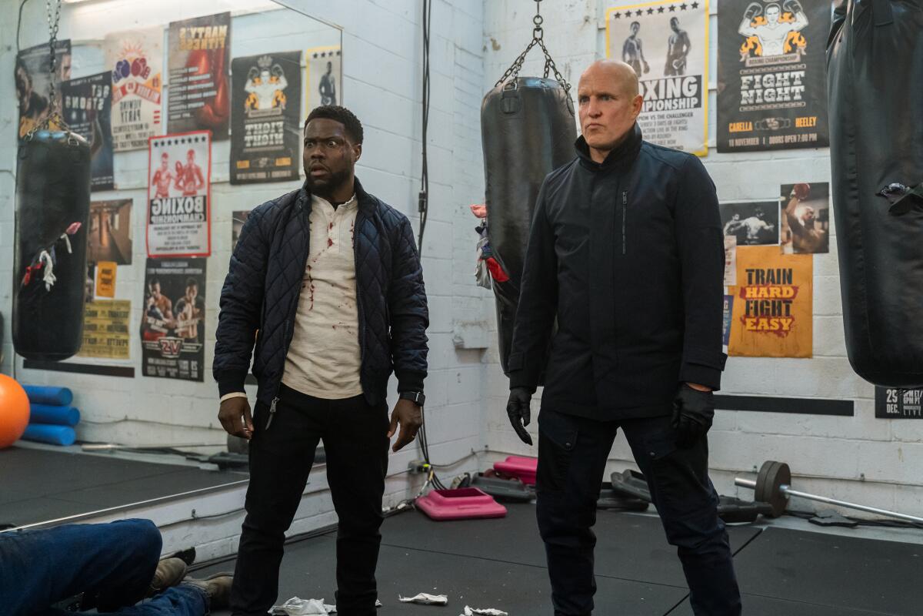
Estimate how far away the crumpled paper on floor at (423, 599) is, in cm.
295.7
